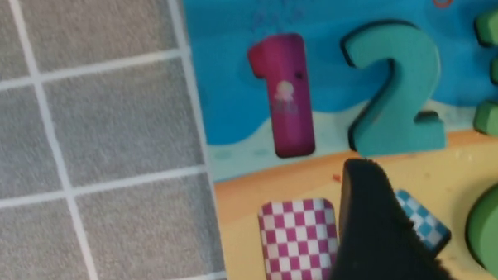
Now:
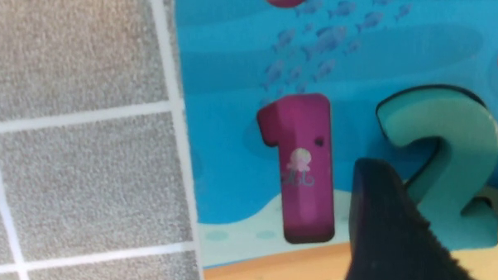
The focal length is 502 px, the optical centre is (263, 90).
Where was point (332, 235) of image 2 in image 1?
[314, 150]
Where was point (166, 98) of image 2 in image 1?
[176, 46]
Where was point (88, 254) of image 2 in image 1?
[121, 178]
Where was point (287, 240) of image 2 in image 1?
[278, 156]
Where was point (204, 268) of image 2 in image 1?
[215, 183]
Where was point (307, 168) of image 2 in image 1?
[291, 98]
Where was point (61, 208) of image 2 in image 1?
[99, 141]
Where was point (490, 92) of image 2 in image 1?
[430, 22]
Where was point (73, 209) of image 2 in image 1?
[108, 141]
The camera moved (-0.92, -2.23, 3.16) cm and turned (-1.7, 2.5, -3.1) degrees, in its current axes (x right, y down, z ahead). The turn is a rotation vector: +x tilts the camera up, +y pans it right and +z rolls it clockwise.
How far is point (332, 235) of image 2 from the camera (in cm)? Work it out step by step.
Same point in image 1: (314, 150)
Lens distortion: small
Corrected for the turn = (314, 150) rotated by (1.7, -2.5, 3.1) degrees = (289, 137)
Disparity in y = 137 - 235 = -98 px
Pixels from centre = 137 - 90 = 47 px
Depth = (focal length × move down - pixels from centre × move ahead) / disparity = (502 × (-2.23) - 47 × 3.16) / (-98) = (-1119.46 - 148.52) / (-98) = -1267.98 / (-98) = 12.9 cm
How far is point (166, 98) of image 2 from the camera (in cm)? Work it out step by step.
Same point in image 1: (176, 46)
Lens distortion: small
Corrected for the turn = (176, 46) rotated by (1.7, -2.5, 3.1) degrees = (156, 25)
Disparity in y = 25 - 98 = -73 px
Pixels from centre = 25 - 90 = -65 px
Depth = (focal length × move down - pixels from centre × move ahead) / disparity = (502 × (-2.23) - (-65) × 3.16) / (-73) = (-1119.46 - (-205.4)) / (-73) = -914.06 / (-73) = 12.5 cm
